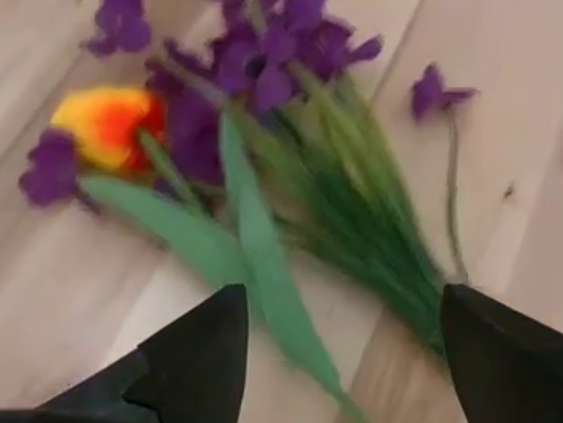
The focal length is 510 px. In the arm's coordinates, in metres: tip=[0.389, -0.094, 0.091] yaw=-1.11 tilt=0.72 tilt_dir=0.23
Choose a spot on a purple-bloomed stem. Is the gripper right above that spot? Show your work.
Purple-bloomed stem: pixel (262, 31)
Going straight down, the gripper lands at: (283, 347)
Error right in the picture ≈ -0.015 m
Error up in the picture ≈ 0.116 m
Picture right, in the arm's axes = (cos(yaw), sin(yaw)) = (cos(-1.11), sin(-1.11)) = (0.445, -0.896)
Picture up, in the arm's axes = (-sin(yaw), cos(yaw)) = (0.896, 0.445)
Move = error right × picture right + error up × picture up = -0.015 × (0.445, -0.896) + 0.116 × (0.896, 0.445) = (0.097, 0.065) m
Target = tip + move = (0.389, -0.094) + (0.097, 0.065) = (0.486, -0.029) m
Length of the move = √(0.097² + 0.065²) = 0.117 m
Lined up (within 0.02 m)? 0.117 ≥ 0.02, so no
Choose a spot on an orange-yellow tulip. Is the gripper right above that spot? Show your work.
Orange-yellow tulip: pixel (108, 122)
Going straight down, the gripper lands at: (283, 347)
Error right in the picture ≈ -0.068 m
Error up in the picture ≈ 0.075 m
Picture right, in the arm's axes = (cos(yaw), sin(yaw)) = (cos(-1.11), sin(-1.11)) = (0.445, -0.896)
Picture up, in the arm's axes = (-sin(yaw), cos(yaw)) = (0.896, 0.445)
Move = error right × picture right + error up × picture up = -0.068 × (0.445, -0.896) + 0.075 × (0.896, 0.445) = (0.037, 0.094) m
Target = tip + move = (0.389, -0.094) + (0.037, 0.094) = (0.426, 0.000) m
Length of the move = √(0.037² + 0.094²) = 0.101 m
Lined up (within 0.02 m)? 0.101 ≥ 0.02, so no
